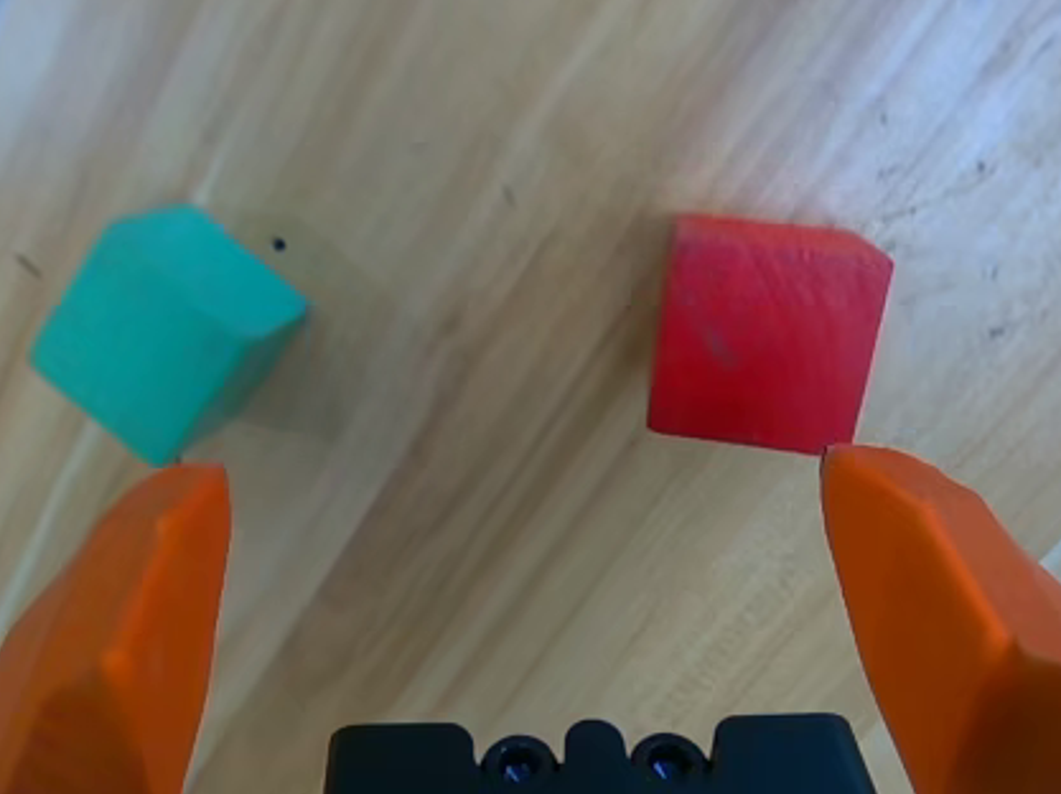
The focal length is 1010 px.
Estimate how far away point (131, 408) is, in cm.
22.2
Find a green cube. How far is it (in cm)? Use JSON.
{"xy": [166, 327], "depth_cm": 21.5}
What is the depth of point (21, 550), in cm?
29.2
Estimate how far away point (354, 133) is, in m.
0.234
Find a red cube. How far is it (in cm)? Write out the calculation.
Location: (767, 334)
Opposite edges: (660, 318), (874, 348)
Size in the image = √((874 - 660)² + (348 - 318)²) = 216 px
Actual size ≈ 4.0 cm
Distance from the camera = focal length × actual size / size in the image = 1010 × 4.0 / 216 = 18.7 cm
